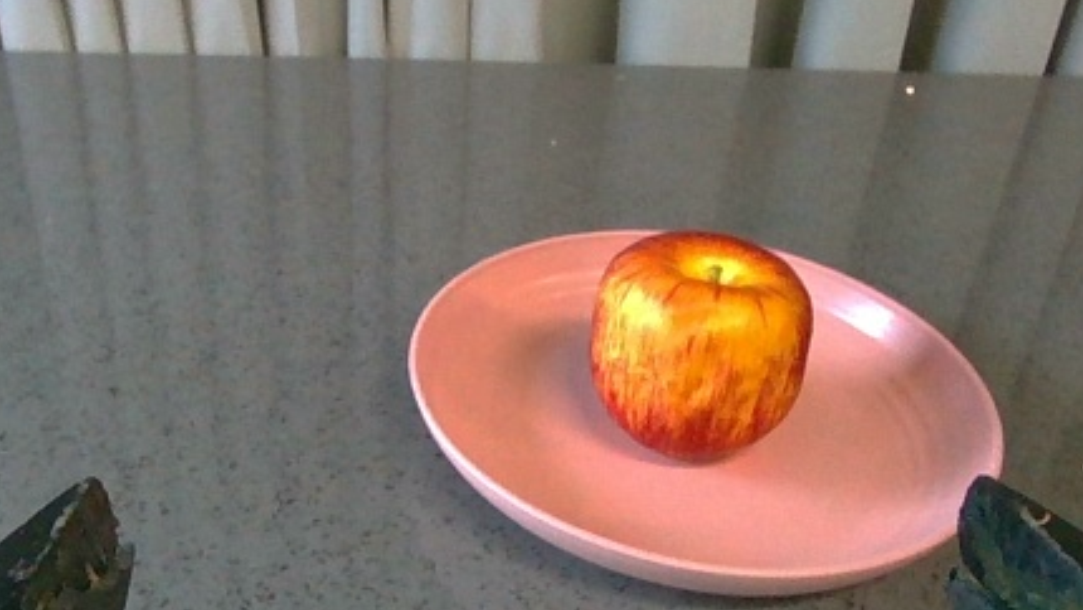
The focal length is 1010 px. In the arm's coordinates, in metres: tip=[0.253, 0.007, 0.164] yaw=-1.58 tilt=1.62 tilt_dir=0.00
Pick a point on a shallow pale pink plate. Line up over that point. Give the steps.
Shallow pale pink plate: pixel (885, 470)
Spot straight below the gripper: below the picture
Offset right in the picture ≈ 0.144 m
Offset up in the picture ≈ 0.181 m
Picture right, in the arm's axes = (cos(yaw), sin(yaw)) = (cos(-1.58), sin(-1.58)) = (-0.009, -1.000)
Picture up, in the arm's axes = (-sin(yaw), cos(yaw)) = (1.000, -0.009)
Move = offset right · picture right + offset up · picture up = 0.144 · (-0.009, -1.000) + 0.181 · (1.000, -0.009) = (0.180, -0.146) m
New position = tip + move = (0.253, 0.007) + (0.180, -0.146) = (0.433, -0.139) m
Length of the move = √(0.180² + (-0.146)²) = 0.232 m
Lined up to begin with (within 0.02 m)? 0.232 ≥ 0.02, so no
